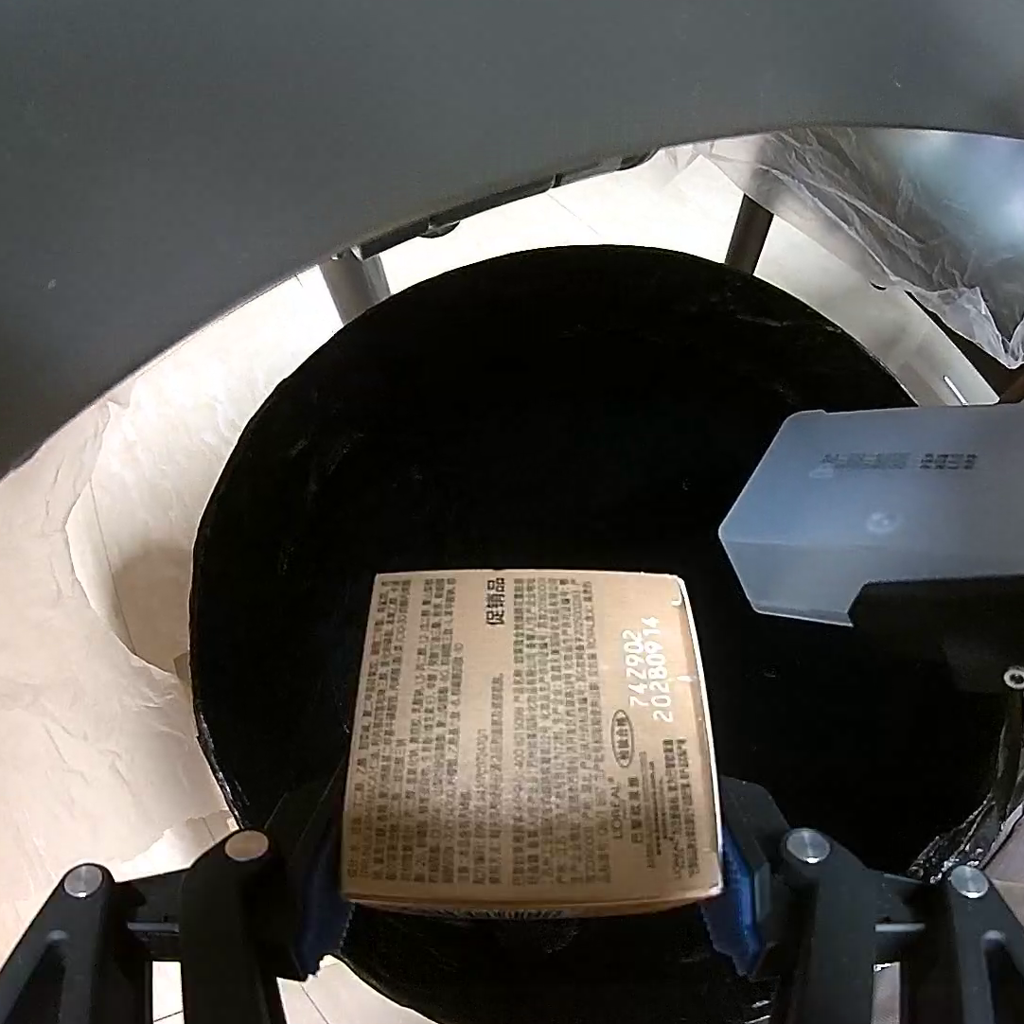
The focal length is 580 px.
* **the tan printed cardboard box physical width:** 5cm
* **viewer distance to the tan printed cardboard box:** 8cm
